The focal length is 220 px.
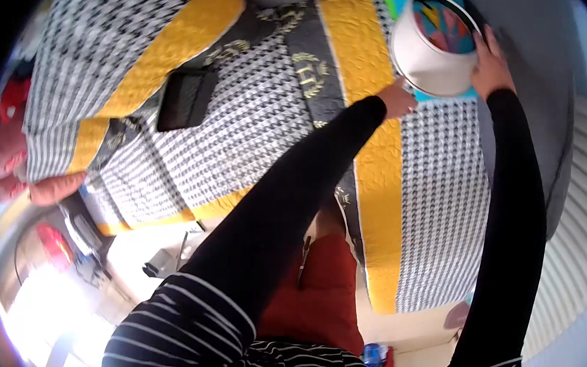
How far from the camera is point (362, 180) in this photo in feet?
2.00

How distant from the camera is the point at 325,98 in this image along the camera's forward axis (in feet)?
1.74

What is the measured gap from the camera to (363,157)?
22.91 inches

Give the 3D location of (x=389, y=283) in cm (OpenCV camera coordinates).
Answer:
(39.5, 41.9, 77.7)

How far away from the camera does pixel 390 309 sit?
0.87 metres

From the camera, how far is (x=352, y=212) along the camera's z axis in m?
0.67

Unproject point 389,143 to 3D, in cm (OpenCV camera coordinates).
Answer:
(25.7, -11.2, 54.3)

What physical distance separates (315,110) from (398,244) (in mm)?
523

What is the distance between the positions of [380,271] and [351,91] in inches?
26.07

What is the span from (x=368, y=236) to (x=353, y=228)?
0.206 ft

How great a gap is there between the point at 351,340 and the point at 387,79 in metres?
0.66

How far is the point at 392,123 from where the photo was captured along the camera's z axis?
514mm

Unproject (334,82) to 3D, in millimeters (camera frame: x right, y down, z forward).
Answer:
(98, -257, 501)

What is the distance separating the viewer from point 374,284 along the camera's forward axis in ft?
2.65

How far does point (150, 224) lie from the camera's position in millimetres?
861

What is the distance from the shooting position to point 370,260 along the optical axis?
74.3 cm

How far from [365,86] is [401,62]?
0.12 m
